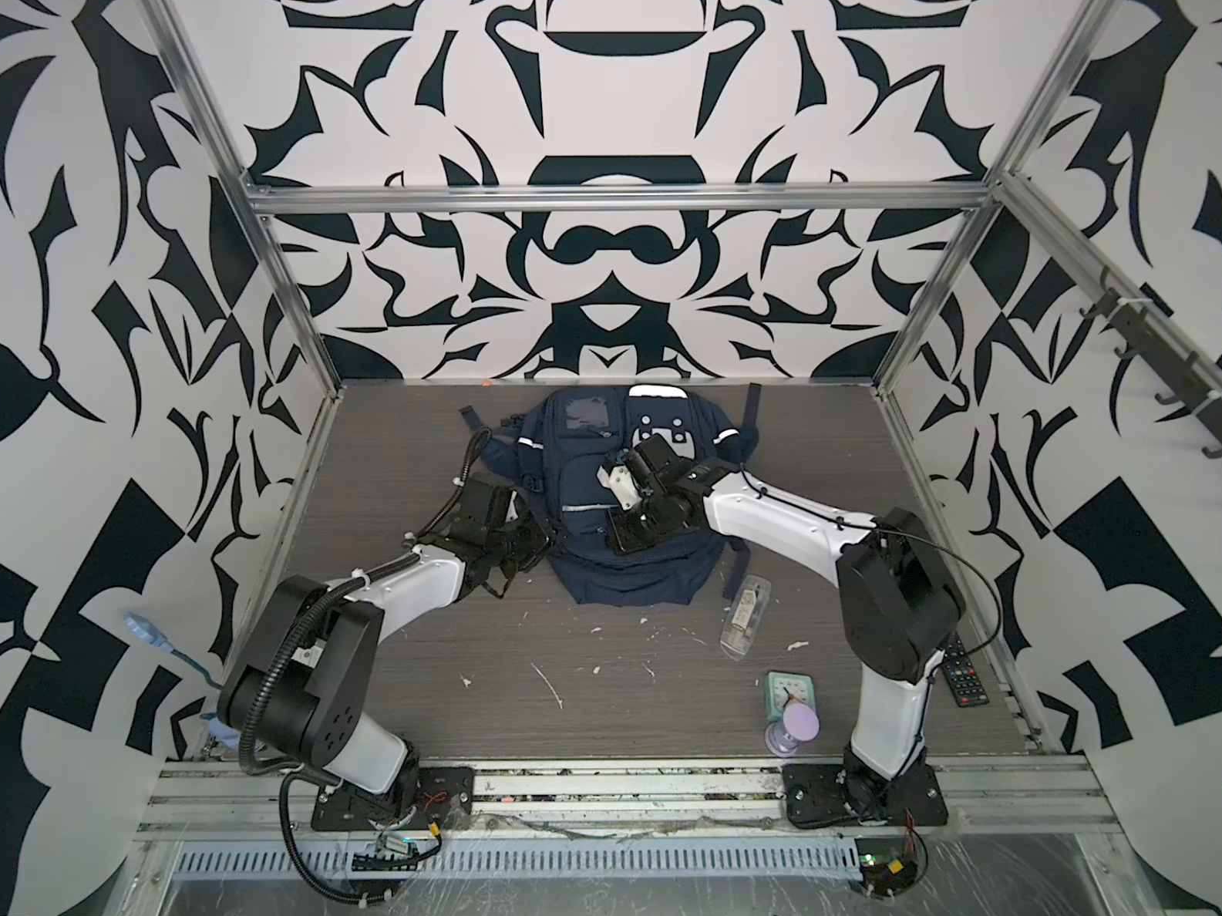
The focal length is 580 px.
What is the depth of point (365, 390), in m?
1.244
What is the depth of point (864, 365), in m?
1.270
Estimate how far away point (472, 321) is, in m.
1.160
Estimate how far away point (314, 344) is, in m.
1.173
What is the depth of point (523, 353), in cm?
123.0
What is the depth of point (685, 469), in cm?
75.3
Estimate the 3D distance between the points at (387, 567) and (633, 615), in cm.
46.4
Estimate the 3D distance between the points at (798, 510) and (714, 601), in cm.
39.0
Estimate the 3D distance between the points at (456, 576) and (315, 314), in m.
0.747
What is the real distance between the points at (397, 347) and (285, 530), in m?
0.421
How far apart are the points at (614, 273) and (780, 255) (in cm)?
30.4
